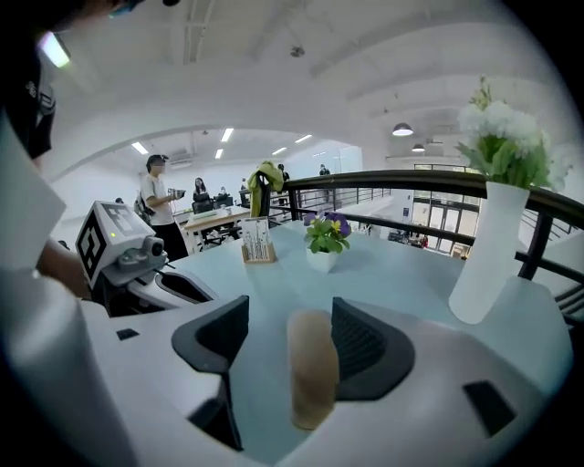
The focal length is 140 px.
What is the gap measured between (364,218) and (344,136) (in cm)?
391.3

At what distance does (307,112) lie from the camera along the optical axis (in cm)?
253.6

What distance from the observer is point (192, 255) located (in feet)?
1.786

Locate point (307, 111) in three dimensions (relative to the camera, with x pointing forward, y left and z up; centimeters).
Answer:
(253.0, -36.2, 273.4)

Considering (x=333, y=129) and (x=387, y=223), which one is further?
(x=333, y=129)

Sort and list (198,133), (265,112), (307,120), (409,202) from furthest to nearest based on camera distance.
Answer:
(409,202)
(198,133)
(307,120)
(265,112)

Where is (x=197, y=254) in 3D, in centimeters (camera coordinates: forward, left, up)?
(54.4, 42.3, -10.2)

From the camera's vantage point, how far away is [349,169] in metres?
4.470

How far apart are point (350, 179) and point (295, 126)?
9.429 ft

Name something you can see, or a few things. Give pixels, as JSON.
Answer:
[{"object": "roll", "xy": [313, 365]}]

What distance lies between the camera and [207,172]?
4.150m

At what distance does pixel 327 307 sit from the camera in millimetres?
242

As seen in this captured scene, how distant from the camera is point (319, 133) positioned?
297.0 centimetres

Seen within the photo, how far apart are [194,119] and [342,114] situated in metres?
3.440

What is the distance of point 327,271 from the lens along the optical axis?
33.6cm

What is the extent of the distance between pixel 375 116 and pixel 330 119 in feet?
5.542

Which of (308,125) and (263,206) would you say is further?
(308,125)

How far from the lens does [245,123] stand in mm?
2094
